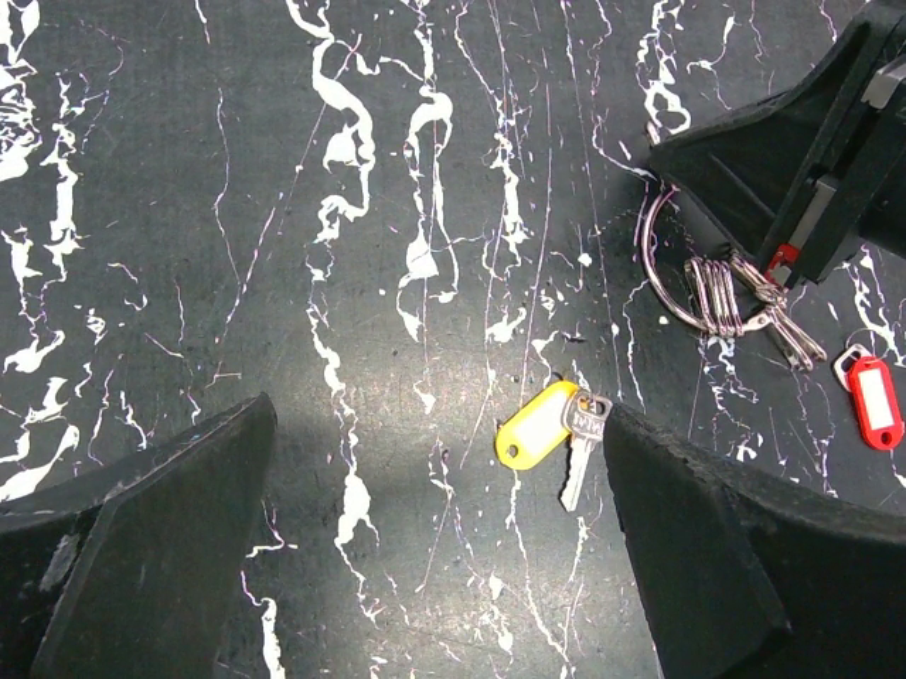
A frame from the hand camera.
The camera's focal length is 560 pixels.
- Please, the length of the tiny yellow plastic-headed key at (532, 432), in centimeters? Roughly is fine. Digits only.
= 4
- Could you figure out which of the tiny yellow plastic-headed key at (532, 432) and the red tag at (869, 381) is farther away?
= red tag
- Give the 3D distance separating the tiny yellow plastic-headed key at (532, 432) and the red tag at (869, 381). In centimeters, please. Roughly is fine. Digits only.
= 19
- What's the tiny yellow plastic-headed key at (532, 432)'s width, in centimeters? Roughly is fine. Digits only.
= 2
